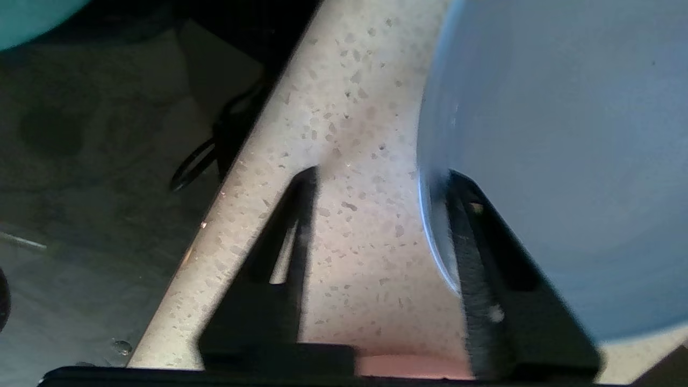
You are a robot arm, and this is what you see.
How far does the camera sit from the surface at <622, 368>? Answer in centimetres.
22.4 cm
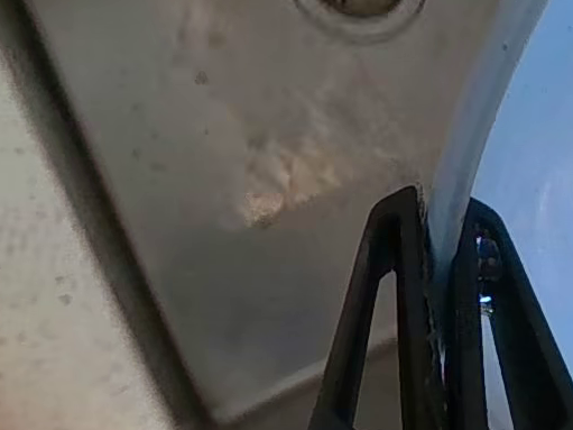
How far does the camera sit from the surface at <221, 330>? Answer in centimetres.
51.4 cm
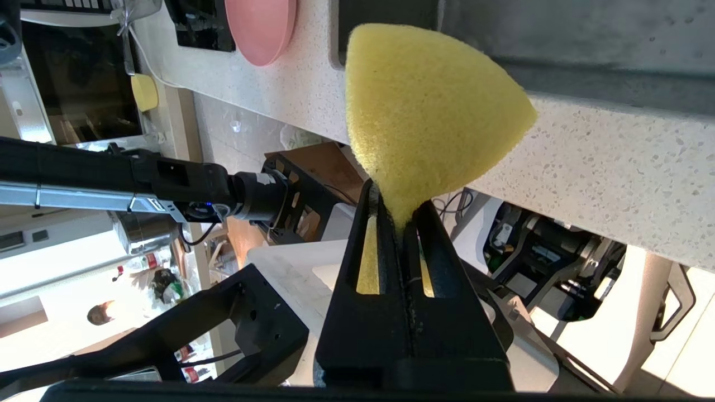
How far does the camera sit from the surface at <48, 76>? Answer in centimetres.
107.7 cm
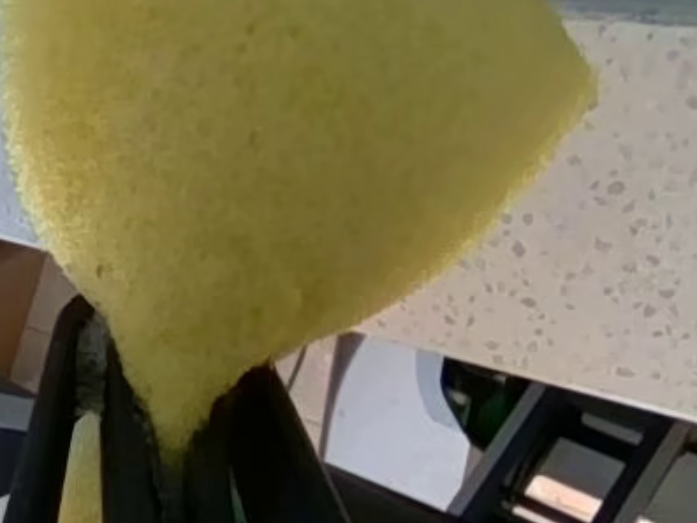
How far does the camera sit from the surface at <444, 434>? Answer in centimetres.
118.1 cm
